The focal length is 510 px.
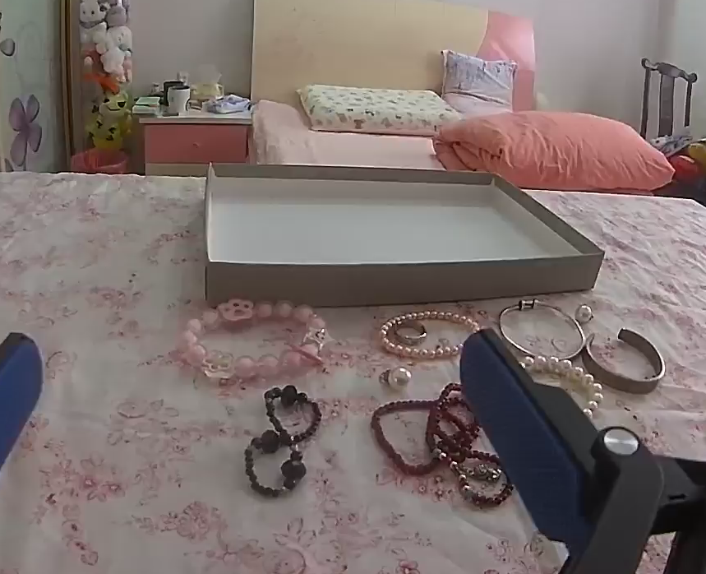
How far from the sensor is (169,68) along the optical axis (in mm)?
2031

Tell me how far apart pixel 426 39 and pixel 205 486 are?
2.388 metres

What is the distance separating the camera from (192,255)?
381 millimetres

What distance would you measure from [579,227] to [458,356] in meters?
0.309

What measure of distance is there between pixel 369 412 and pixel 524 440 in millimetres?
182

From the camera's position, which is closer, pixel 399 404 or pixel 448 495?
pixel 448 495

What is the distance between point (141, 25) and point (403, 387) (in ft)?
7.326

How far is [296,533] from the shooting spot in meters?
0.194

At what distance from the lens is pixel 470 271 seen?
356 millimetres

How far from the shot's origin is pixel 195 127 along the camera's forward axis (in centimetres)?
187.6

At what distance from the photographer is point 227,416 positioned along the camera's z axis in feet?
0.806

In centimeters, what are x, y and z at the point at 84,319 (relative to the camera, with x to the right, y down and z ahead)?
(-16.7, 2.5, 28.6)

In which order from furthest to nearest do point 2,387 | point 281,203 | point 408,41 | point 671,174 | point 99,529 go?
point 408,41, point 671,174, point 281,203, point 99,529, point 2,387

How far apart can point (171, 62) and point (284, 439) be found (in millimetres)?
2230

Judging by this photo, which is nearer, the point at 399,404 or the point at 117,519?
the point at 117,519

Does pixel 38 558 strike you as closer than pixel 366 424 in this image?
Yes

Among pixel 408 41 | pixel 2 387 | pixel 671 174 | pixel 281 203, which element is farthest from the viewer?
pixel 408 41

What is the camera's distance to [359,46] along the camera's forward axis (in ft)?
7.006

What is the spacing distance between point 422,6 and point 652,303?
2174mm

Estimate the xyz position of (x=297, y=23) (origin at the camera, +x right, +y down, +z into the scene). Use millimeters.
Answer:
(-219, -1164, 2020)

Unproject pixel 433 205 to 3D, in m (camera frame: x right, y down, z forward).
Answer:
(0.087, -0.084, 0.531)

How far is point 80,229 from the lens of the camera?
38.6 centimetres

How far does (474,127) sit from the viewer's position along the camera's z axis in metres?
1.483
